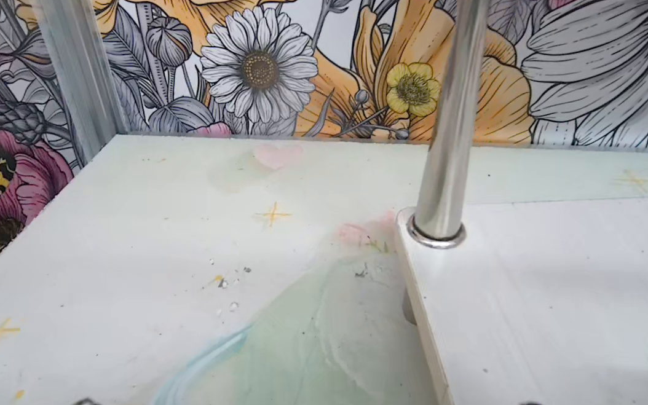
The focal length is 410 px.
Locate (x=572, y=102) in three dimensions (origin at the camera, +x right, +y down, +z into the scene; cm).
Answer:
(26.3, -10.0, 44.5)

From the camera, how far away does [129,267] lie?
30.1 centimetres

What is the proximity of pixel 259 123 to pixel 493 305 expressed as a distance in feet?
1.185

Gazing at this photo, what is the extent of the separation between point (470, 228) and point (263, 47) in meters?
0.305

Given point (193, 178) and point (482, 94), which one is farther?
point (482, 94)

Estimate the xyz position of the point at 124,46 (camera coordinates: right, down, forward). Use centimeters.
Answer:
(-22.1, -16.1, 45.0)

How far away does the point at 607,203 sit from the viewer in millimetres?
249

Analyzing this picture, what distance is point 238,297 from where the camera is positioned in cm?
28.0

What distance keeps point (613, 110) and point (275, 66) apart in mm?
365

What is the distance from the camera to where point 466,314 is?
7.31 inches

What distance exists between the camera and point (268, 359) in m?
0.244

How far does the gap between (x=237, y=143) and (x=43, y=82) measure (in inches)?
7.85

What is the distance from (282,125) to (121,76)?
19.2 cm

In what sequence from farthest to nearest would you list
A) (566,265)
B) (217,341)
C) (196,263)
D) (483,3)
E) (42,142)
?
(42,142) → (196,263) → (217,341) → (566,265) → (483,3)

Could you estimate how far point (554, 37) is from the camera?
40.9 cm

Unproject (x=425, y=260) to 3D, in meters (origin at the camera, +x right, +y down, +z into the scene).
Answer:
(0.051, 0.027, 0.212)

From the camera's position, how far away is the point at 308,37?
1.410 feet

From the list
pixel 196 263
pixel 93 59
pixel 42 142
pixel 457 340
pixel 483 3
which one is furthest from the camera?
pixel 93 59

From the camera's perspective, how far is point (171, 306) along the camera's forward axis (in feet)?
0.898

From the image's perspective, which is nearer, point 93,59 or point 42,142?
point 42,142

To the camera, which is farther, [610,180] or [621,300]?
[610,180]

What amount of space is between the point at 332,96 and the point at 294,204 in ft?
0.517

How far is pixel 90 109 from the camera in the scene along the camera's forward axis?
46.3 cm
